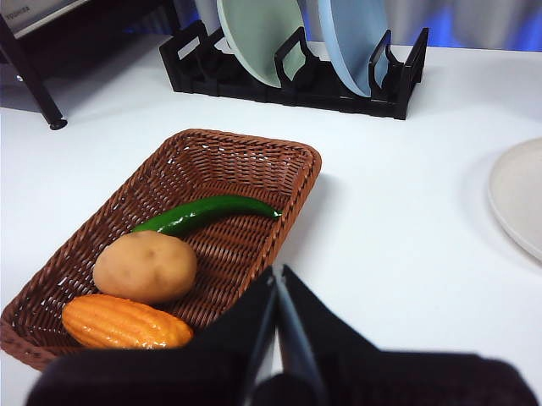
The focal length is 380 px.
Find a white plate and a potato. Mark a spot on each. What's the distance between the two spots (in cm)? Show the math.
White plate: at (517, 173), depth ≈ 42.6 cm
Potato: at (147, 266), depth ≈ 32.3 cm
Gap across the image ≈ 38.5 cm
Depth gap = 42.6 - 32.3 = 10.3 cm
Total distance = sqrt(gap across the image^2 + depth gap^2) = sqrt(38.5^2 + 10.3^2) = 39.9 cm
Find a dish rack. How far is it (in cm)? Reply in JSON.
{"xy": [212, 72], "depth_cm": 67.0}
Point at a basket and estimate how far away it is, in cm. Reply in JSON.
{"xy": [198, 164], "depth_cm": 48.1}
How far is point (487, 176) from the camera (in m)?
0.446
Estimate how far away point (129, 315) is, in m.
0.303
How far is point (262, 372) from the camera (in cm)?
9.6
